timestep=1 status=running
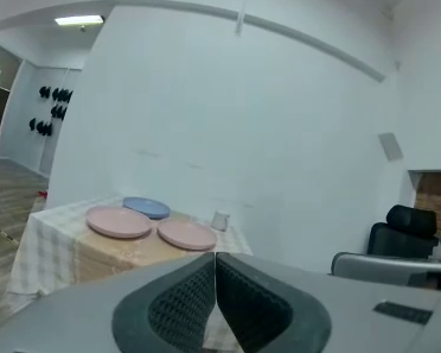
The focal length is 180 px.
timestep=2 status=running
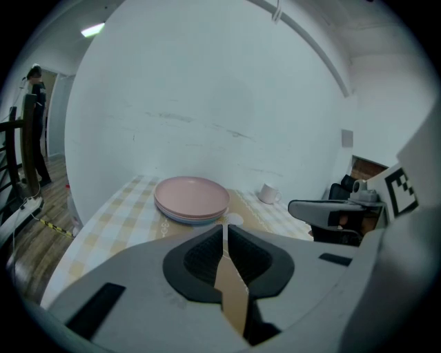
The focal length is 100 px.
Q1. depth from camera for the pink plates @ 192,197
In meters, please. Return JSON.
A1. {"answer_m": 0.373}

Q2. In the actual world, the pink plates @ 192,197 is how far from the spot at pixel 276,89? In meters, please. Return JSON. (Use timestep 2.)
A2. {"answer_m": 0.686}

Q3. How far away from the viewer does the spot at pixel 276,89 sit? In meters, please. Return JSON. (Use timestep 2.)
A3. {"answer_m": 0.423}

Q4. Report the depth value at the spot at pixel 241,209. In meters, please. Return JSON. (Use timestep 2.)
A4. {"answer_m": 0.396}

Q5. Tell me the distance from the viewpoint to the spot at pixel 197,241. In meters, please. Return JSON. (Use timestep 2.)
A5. {"answer_m": 0.072}

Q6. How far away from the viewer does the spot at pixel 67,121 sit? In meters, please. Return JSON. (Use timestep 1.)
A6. {"answer_m": 0.957}

